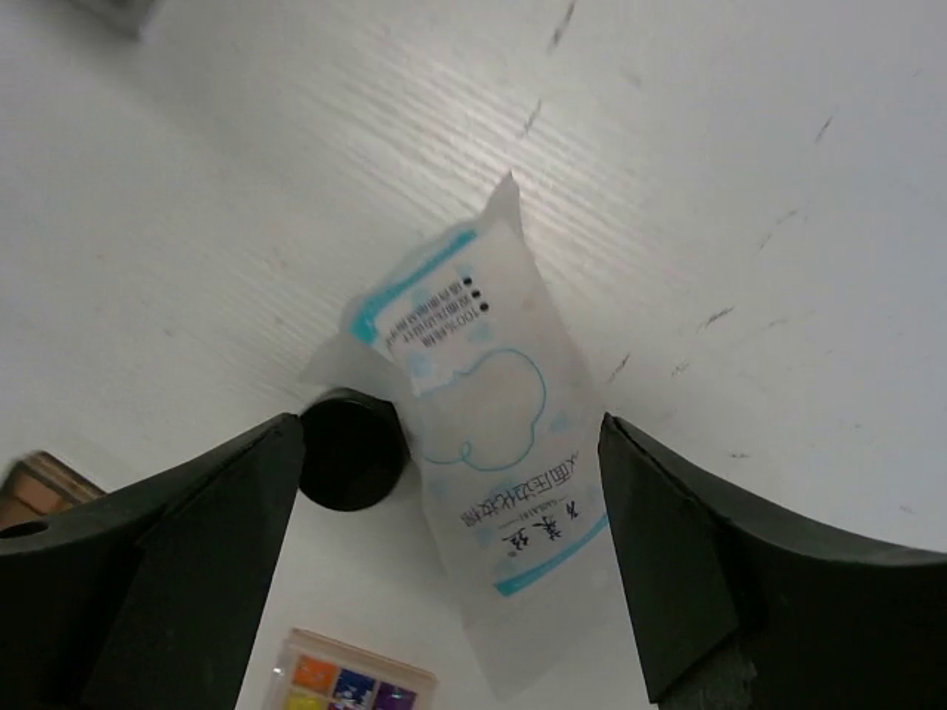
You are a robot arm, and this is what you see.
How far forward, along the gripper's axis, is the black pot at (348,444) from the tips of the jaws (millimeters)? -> 31 mm
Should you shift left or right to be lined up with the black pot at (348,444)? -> left
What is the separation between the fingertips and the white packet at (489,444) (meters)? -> 0.048 m
